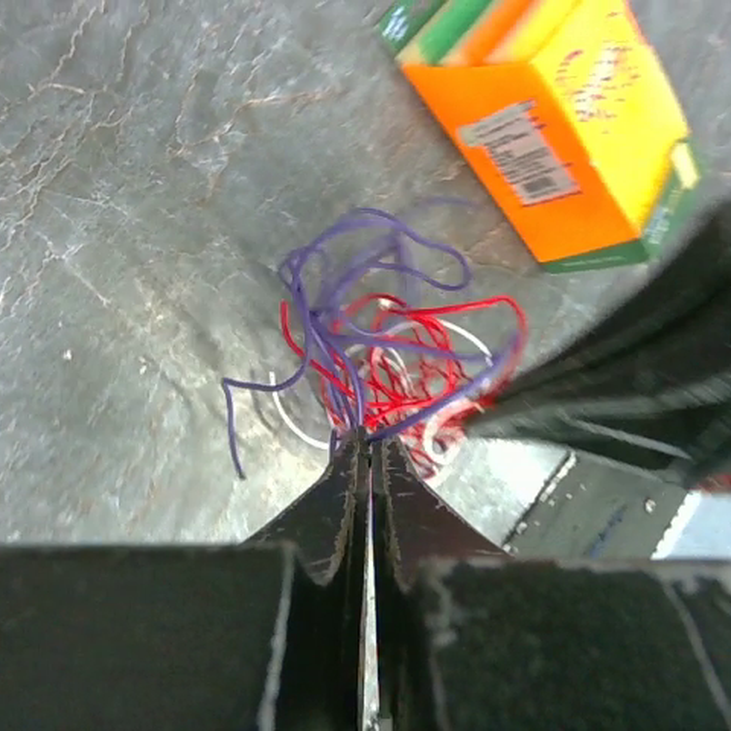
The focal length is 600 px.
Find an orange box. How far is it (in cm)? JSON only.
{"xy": [571, 130], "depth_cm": 25.1}
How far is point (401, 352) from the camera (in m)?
0.282
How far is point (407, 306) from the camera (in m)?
0.288
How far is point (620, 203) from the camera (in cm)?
26.8
